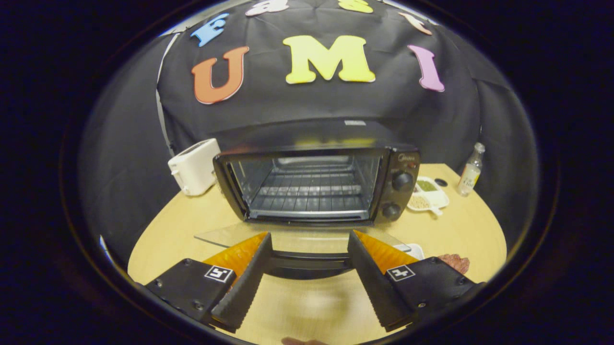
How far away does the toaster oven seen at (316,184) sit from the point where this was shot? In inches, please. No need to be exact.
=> about 15 in
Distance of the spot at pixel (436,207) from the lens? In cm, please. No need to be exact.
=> about 29 cm
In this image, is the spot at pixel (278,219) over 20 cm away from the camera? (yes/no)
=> yes
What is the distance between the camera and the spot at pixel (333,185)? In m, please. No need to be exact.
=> about 0.38 m
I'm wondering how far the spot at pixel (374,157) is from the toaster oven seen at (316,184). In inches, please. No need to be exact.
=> about 8 in
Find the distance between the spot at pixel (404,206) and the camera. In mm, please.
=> about 244 mm
